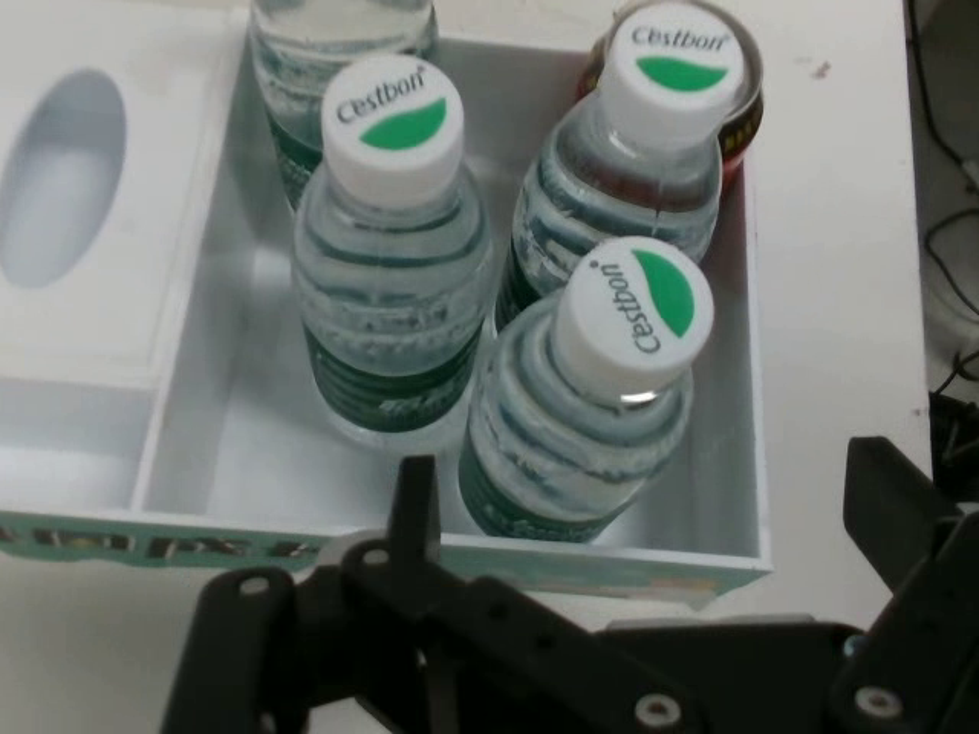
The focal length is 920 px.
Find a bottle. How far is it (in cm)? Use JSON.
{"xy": [583, 396], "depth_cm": 21.2}
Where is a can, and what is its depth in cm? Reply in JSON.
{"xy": [739, 129], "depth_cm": 30.8}
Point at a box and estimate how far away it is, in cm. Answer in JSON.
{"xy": [208, 462], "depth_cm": 34.7}
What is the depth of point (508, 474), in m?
0.26
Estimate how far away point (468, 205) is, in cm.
23.9
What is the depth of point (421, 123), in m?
0.21
